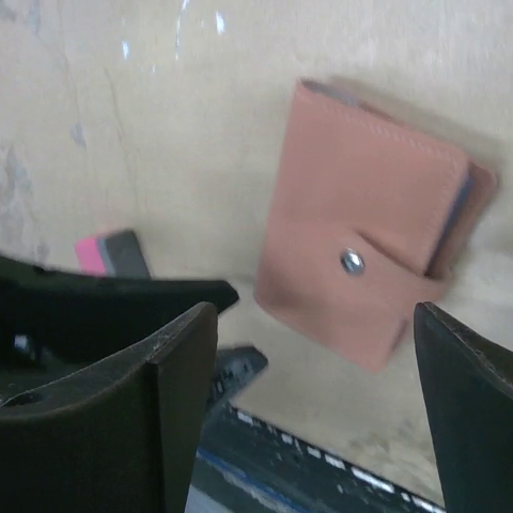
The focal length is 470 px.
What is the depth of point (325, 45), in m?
0.174
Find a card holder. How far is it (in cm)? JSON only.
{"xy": [382, 191], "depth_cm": 16.3}
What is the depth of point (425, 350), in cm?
13.5
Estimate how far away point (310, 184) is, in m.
0.179
